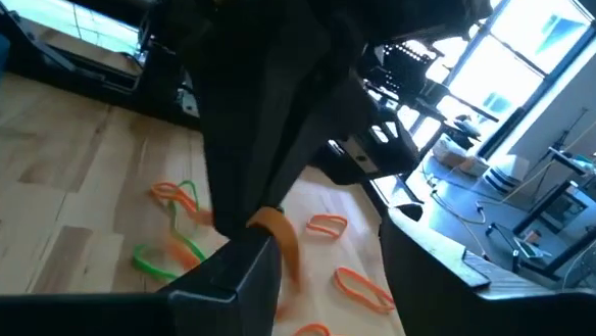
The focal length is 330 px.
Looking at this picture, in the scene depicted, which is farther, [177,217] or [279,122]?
[177,217]

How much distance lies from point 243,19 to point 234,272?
8.9 centimetres

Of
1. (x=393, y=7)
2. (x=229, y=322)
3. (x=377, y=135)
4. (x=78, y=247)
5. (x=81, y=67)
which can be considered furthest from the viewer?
(x=81, y=67)

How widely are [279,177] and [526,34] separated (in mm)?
5401

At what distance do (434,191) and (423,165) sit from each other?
22.30 inches

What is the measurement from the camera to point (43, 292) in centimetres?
21.6

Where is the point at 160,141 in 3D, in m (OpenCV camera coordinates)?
(-0.171, -0.033, 0.417)

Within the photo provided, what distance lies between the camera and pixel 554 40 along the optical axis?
4.26 m

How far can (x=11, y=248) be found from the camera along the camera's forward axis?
229 millimetres

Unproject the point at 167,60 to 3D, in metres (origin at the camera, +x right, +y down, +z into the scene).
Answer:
(-0.168, -0.138, 0.429)

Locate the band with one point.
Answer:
(281, 237)

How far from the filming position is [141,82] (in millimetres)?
432

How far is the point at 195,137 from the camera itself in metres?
0.47

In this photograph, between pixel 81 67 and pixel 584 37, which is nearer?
pixel 81 67

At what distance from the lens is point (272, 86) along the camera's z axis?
0.369 ft

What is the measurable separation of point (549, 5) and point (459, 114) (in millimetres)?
1729

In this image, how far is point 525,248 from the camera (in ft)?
9.74

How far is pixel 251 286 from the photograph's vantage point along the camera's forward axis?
6.5 centimetres
